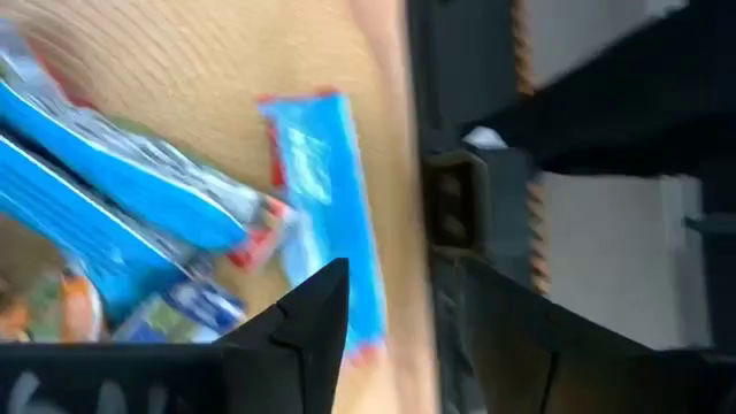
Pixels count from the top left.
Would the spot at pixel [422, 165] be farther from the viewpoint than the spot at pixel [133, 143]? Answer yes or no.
Yes
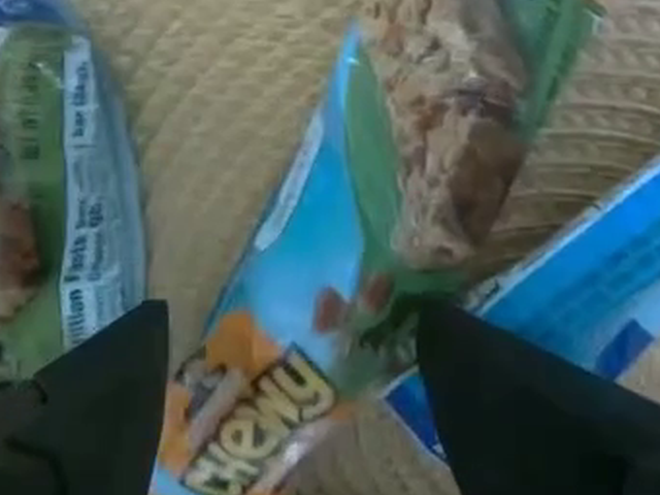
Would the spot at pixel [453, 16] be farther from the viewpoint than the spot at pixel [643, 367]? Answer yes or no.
No
